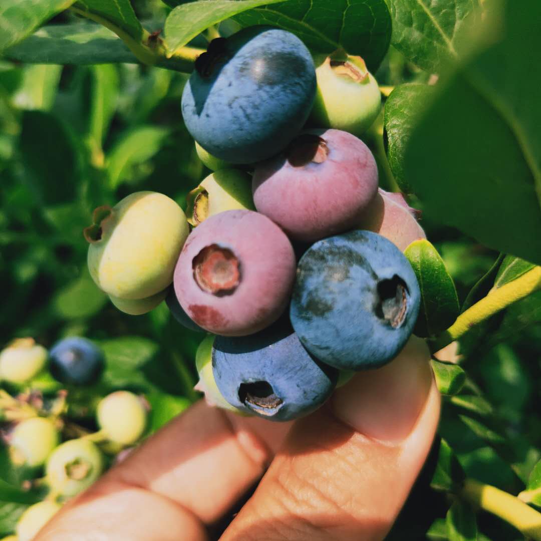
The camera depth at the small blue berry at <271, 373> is 11 cm.
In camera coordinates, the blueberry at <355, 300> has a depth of 10 cm.
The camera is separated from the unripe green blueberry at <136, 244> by 11 cm.
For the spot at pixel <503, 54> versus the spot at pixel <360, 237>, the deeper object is the spot at pixel <360, 237>.
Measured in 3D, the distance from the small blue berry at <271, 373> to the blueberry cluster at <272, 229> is 2 cm.
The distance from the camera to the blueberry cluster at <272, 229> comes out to 10 cm.
